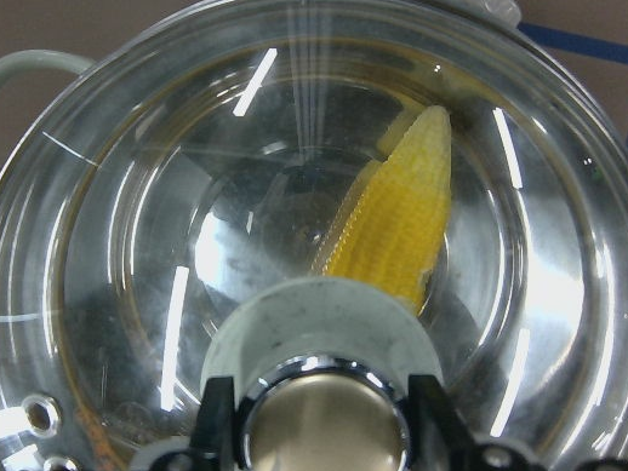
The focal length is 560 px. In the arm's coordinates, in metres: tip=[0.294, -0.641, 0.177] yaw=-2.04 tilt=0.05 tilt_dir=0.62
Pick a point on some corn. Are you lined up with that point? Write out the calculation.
Corn: at (382, 242)
Spot straight below the gripper: (321, 410)
Error right in the image ≈ 0.029 m
Error up in the image ≈ 0.036 m
Image right, in the arm's axes = (cos(yaw), sin(yaw)) = (cos(-2.04), sin(-2.04)) = (-0.452, -0.892)
Image up, in the arm's axes = (-sin(yaw), cos(yaw)) = (0.892, -0.452)
Move = error right × image right + error up × image up = 0.029 × (-0.452, -0.892) + 0.036 × (0.892, -0.452) = (0.019, -0.042) m
New position = tip + move = (0.294, -0.641) + (0.019, -0.042) = (0.313, -0.683) m
Length of the move = √(0.019² + (-0.042)²) = 0.046 m
Lined up (within 0.02 m)? 0.046 ≥ 0.02, so no
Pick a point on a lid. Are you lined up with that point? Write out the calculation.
Lid: at (177, 185)
Spot straight below the gripper: (321, 410)
Error right in the image ≈ -0.058 m
Error up in the image ≈ 0.061 m
Image right, in the arm's axes = (cos(yaw), sin(yaw)) = (cos(-2.04), sin(-2.04)) = (-0.452, -0.892)
Image up, in the arm's axes = (-sin(yaw), cos(yaw)) = (0.892, -0.452)
Move = error right × image right + error up × image up = -0.058 × (-0.452, -0.892) + 0.061 × (0.892, -0.452) = (0.081, 0.024) m
New position = tip + move = (0.294, -0.641) + (0.081, 0.024) = (0.375, -0.617) m
Length of the move = √(0.081² + 0.024²) = 0.084 m
Lined up (within 0.02 m)? 0.084 ≥ 0.02, so no
